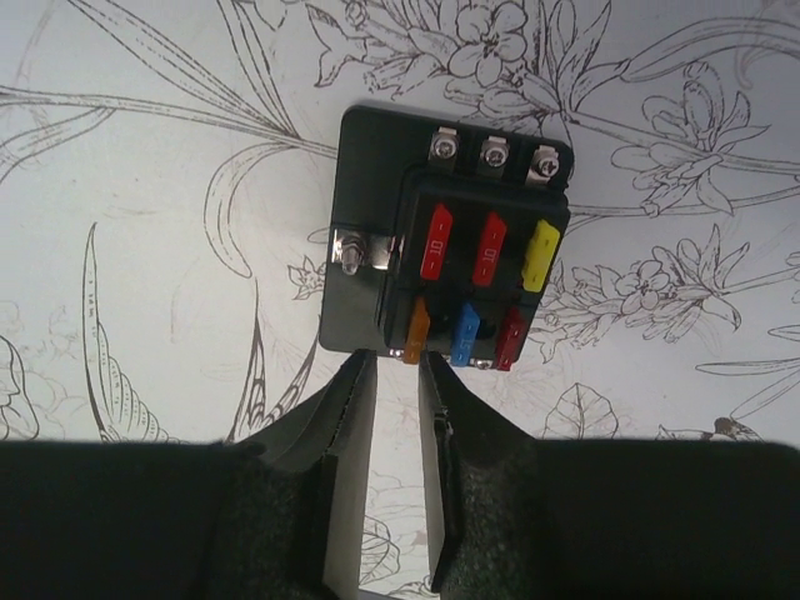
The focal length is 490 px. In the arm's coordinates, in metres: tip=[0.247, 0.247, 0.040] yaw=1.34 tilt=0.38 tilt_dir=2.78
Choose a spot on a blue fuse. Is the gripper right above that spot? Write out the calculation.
Blue fuse: at (468, 325)
Going straight down, the gripper lands at: (384, 342)
Gap right in the picture ~ 0.026 m
Gap up in the picture ~ 0.008 m
Picture right, in the arm's axes = (cos(yaw), sin(yaw)) = (cos(1.34), sin(1.34)) = (0.229, 0.973)
Picture up, in the arm's axes = (-sin(yaw), cos(yaw)) = (-0.973, 0.229)
Move = gap right * picture right + gap up * picture up = 0.026 * (0.229, 0.973) + 0.008 * (-0.973, 0.229) = (-0.002, 0.027) m
Goal = tip + move = (0.247, 0.247) + (-0.002, 0.027) = (0.245, 0.274) m
Length of the move = sqrt((-0.002)**2 + 0.027**2) = 0.027 m
Lined up (within 0.02 m)? 0.027 >= 0.02, so no
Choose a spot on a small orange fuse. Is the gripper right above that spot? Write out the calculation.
Small orange fuse: at (420, 321)
Going straight down, the gripper lands at: (384, 342)
Gap right in the picture ~ 0.012 m
Gap up in the picture ~ 0.010 m
Picture right, in the arm's axes = (cos(yaw), sin(yaw)) = (cos(1.34), sin(1.34)) = (0.229, 0.973)
Picture up, in the arm's axes = (-sin(yaw), cos(yaw)) = (-0.973, 0.229)
Move = gap right * picture right + gap up * picture up = 0.012 * (0.229, 0.973) + 0.010 * (-0.973, 0.229) = (-0.007, 0.014) m
Goal = tip + move = (0.247, 0.247) + (-0.007, 0.014) = (0.240, 0.261) m
Length of the move = sqrt((-0.007)**2 + 0.014**2) = 0.016 m
Lined up (within 0.02 m)? 0.016 < 0.02, so yes
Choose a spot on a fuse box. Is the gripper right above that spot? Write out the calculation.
Fuse box: at (451, 213)
Going straight down, the gripper lands at: (384, 342)
Gap right in the picture ~ 0.021 m
Gap up in the picture ~ 0.043 m
Picture right, in the arm's axes = (cos(yaw), sin(yaw)) = (cos(1.34), sin(1.34)) = (0.229, 0.973)
Picture up, in the arm's axes = (-sin(yaw), cos(yaw)) = (-0.973, 0.229)
Move = gap right * picture right + gap up * picture up = 0.021 * (0.229, 0.973) + 0.043 * (-0.973, 0.229) = (-0.037, 0.030) m
Goal = tip + move = (0.247, 0.247) + (-0.037, 0.030) = (0.210, 0.277) m
Length of the move = sqrt((-0.037)**2 + 0.030**2) = 0.048 m
Lined up (within 0.02 m)? 0.048 >= 0.02, so no
